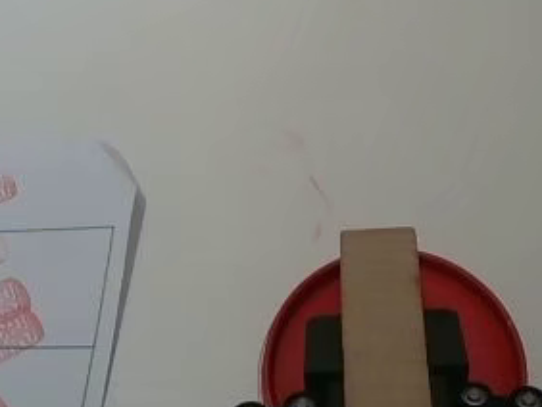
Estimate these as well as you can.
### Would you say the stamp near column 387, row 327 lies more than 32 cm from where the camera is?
No.

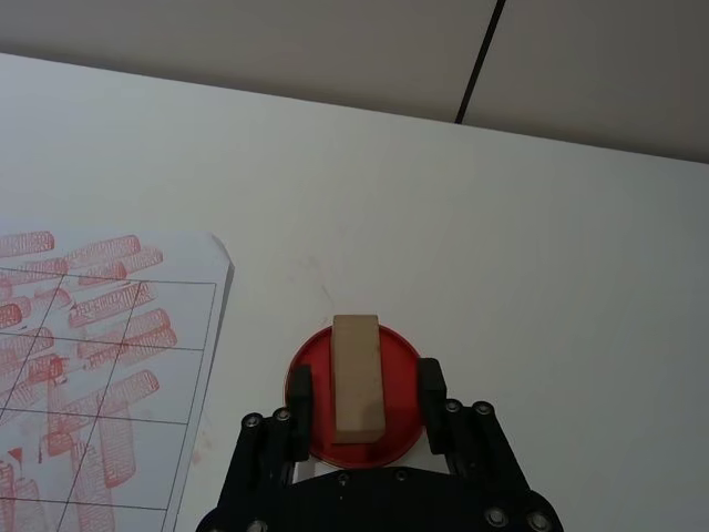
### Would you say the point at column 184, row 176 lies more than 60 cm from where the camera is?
No.

